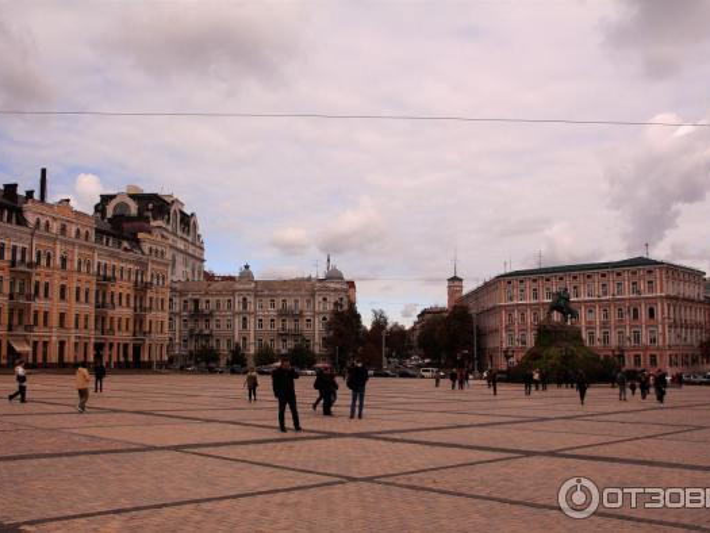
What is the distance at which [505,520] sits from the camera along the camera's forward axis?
8.42m

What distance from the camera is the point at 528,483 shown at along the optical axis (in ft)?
35.6

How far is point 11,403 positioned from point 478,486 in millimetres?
20064

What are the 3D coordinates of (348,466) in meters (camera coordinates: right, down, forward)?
(-0.11, 3.30, 12.27)

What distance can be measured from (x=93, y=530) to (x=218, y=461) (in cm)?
479

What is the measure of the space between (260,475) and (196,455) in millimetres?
2431

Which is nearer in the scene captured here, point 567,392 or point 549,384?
point 567,392

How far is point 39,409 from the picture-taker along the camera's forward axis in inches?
915

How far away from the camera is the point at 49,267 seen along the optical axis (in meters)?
77.2

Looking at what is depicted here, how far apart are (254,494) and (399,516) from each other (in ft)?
6.92

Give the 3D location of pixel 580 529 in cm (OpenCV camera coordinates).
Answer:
(245, 285, 805)

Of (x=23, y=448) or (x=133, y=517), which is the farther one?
(x=23, y=448)

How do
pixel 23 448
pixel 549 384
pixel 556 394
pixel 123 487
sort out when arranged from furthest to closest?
pixel 549 384
pixel 556 394
pixel 23 448
pixel 123 487

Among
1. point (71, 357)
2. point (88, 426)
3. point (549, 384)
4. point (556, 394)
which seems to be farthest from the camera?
point (71, 357)

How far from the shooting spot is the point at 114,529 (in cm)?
768

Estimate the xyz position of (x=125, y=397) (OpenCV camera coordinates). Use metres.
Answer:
(-9.61, 5.46, 30.99)

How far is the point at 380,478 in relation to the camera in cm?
1110

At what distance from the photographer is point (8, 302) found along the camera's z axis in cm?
7191

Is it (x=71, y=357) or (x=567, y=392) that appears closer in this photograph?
(x=567, y=392)

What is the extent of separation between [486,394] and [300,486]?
3194 centimetres

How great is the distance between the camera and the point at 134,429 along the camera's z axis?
1734 cm

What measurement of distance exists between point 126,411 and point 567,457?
1423 cm

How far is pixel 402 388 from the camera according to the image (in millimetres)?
47846
